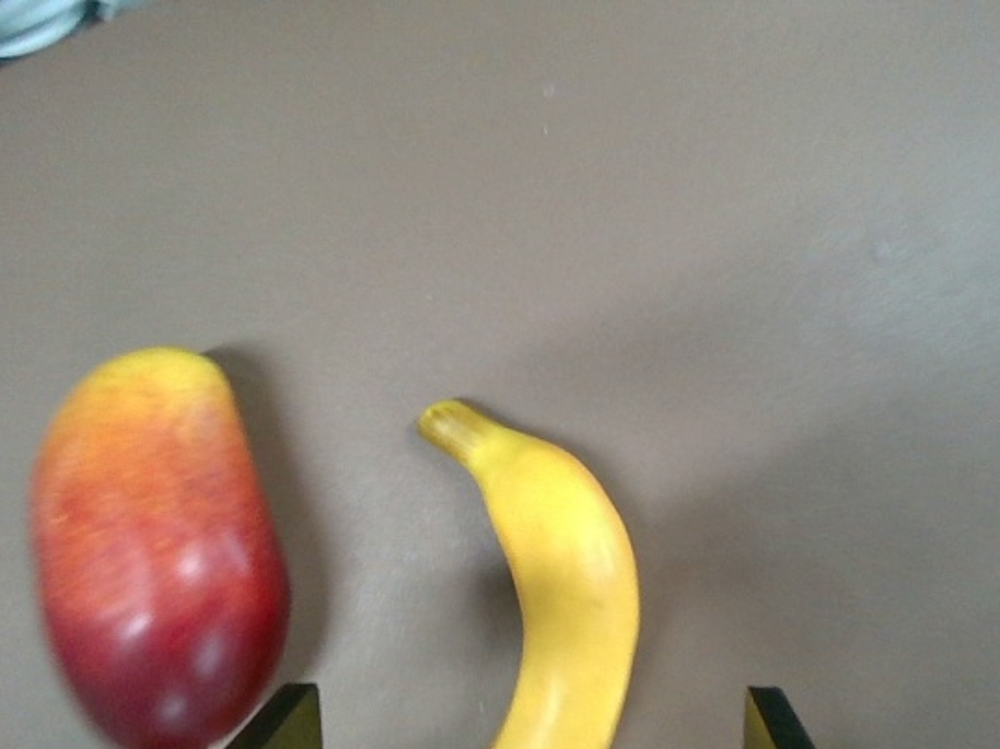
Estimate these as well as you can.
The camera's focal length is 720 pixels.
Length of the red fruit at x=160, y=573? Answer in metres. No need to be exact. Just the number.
0.11
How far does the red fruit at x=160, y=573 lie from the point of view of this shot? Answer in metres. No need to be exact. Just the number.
0.19
